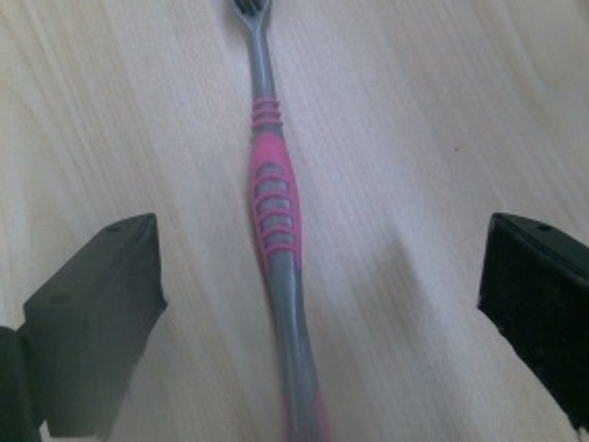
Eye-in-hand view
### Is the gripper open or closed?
It is open.

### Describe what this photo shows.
A gray and pink toothbrush lies on a pale surface with a wood-grain look. Its bristled head is at the top edge of the view and partly cut off. Two black gripper fingers reach in from the left and right sides.

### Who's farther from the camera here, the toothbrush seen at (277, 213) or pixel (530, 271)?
The toothbrush seen at (277, 213).

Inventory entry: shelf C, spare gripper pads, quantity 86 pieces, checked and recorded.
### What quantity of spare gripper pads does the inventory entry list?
The entry lists 86 pieces.

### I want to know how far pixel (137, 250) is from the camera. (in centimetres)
8.5 cm.

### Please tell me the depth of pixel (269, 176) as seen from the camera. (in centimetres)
12.6 cm.

